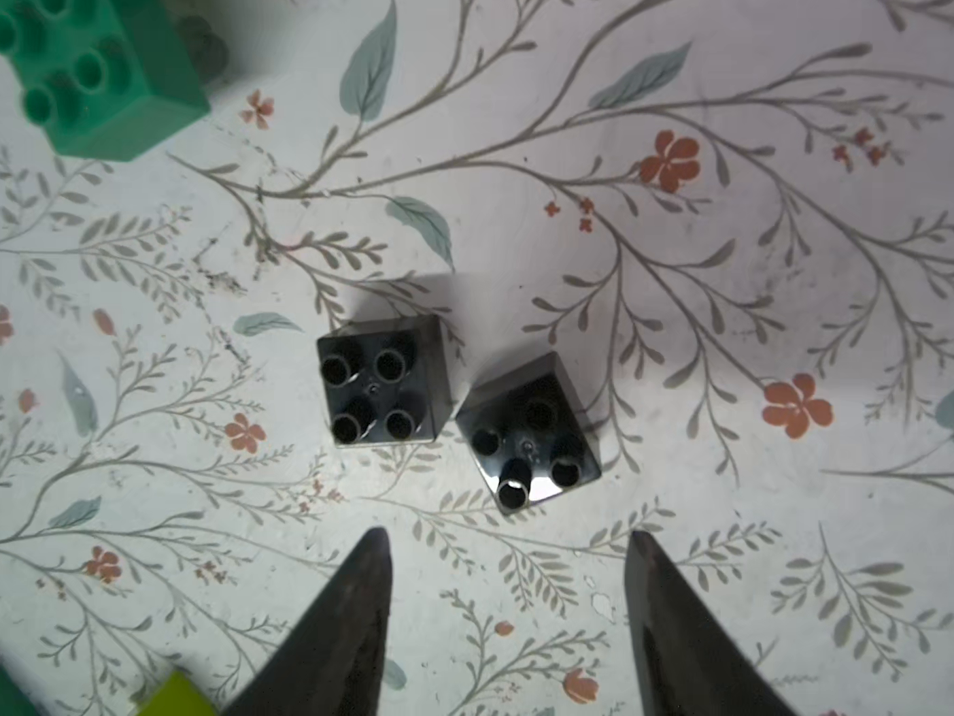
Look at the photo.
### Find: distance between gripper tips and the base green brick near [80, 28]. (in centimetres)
It measures 15.0 cm.

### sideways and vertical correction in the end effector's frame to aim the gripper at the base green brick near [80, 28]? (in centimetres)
The gripper should go 10.2 cm to the left and 9.3 cm up.

